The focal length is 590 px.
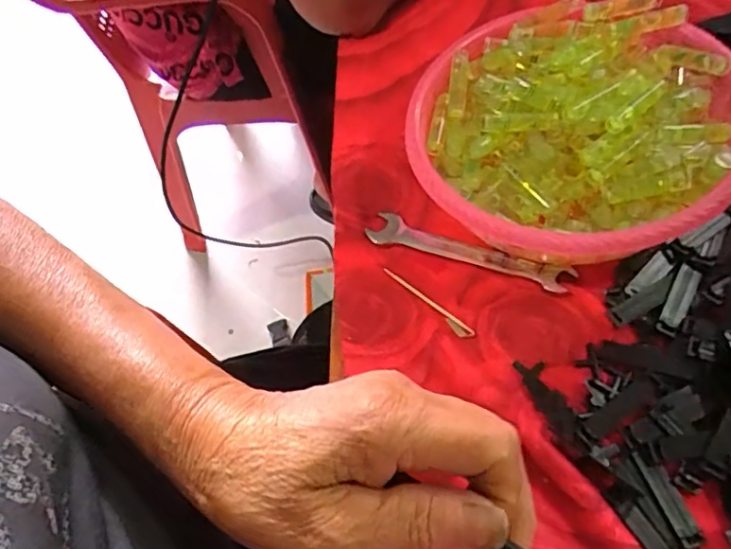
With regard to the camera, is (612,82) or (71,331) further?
(612,82)

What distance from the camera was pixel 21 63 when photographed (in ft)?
4.881

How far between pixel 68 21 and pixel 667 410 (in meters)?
1.563

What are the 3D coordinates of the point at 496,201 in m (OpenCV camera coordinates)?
(0.070, -0.039, 0.321)

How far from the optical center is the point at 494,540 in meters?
0.196

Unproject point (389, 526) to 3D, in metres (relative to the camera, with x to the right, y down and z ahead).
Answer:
(0.008, 0.084, 0.195)

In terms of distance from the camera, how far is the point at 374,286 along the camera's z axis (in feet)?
1.080

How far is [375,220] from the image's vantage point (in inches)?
14.00

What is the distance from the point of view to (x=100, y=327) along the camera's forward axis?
256mm

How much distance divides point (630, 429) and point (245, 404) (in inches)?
6.89

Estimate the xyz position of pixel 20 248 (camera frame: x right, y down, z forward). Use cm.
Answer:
(-16.7, -1.3, 27.4)

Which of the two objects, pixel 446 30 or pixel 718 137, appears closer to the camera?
pixel 718 137

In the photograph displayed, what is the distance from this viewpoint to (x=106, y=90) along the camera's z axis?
1.474 metres

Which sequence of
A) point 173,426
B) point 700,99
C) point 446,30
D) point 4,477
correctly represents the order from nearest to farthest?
point 4,477
point 173,426
point 700,99
point 446,30

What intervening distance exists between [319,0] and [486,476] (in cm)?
35.6

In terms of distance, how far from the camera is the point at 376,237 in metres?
0.351

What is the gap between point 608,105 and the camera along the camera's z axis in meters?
0.311

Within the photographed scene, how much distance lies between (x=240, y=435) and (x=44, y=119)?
1.656 metres

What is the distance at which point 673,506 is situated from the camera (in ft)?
0.852

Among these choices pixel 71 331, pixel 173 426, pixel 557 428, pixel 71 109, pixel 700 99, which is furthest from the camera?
pixel 71 109

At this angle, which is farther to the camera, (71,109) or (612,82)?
(71,109)

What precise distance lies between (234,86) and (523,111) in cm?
40.7
